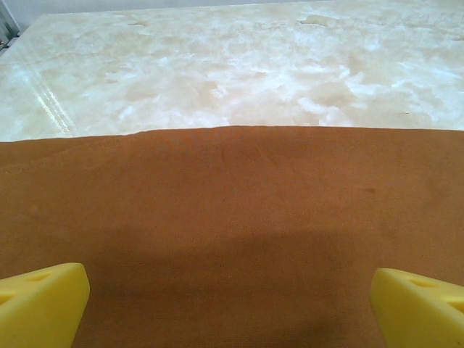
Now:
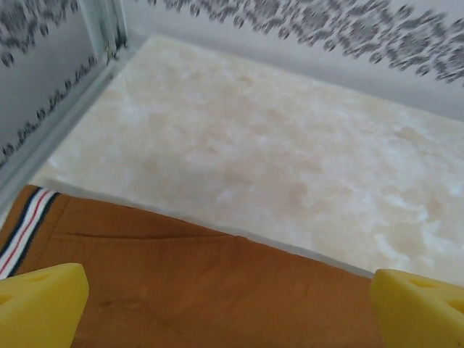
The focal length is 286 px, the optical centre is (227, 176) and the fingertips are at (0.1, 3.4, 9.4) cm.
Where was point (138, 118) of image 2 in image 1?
[28, 78]
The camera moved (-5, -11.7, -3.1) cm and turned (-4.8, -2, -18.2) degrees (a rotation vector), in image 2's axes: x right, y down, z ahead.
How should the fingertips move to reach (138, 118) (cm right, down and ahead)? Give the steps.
Match in image 1: (28, 78)
Lens distortion: small
Corrected for the turn = (28, 78) rotated by (4.8, 2, 18.2) degrees = (79, -5)
Parallax in y = -5 − 118 = -123 px
Pixels from centre = -5 − 176 = -181 px
Depth = (focal length × move down − pixels from centre × move ahead) / parallax = (286 × (-11.7) − (-181) × (-3.1)) / (-123) = (-3346.2 − 561.1) / (-123) = -3907.3 / (-123) = 31.8 cm
Right of the camera = (x − centre x) × depth / focal length = (138 − 227) × 31.8 / 286 = -9.9 cm
Down from the camera = (y − centre y) × depth / focal length = (118 − 176) × 31.8 / 286 = -6.4 cm
Offset = (right, down, depth) − fingertips = (-9.9, -6.4, 31.8) − (0.1, 3.4, 9.4) = (-10.0, -9.8, 22.4) cm
Between the fingers? no
